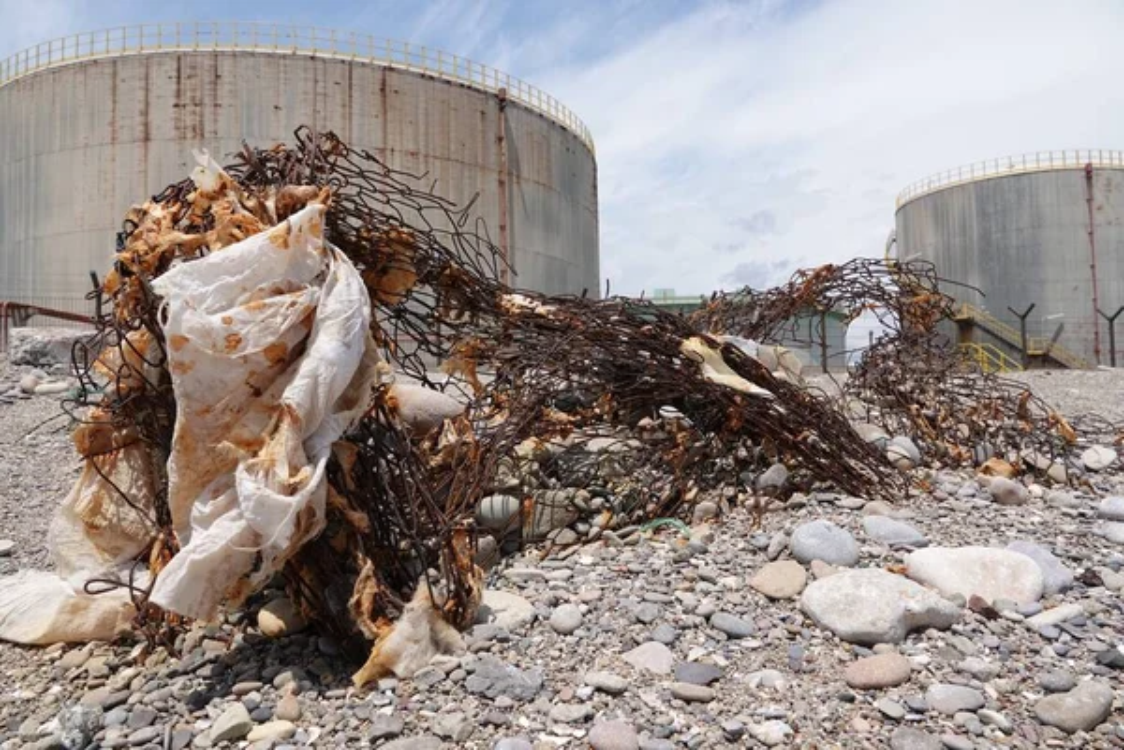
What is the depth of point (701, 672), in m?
2.166
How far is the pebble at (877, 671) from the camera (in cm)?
210.5
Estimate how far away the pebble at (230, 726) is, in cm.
206.6
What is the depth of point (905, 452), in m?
4.277
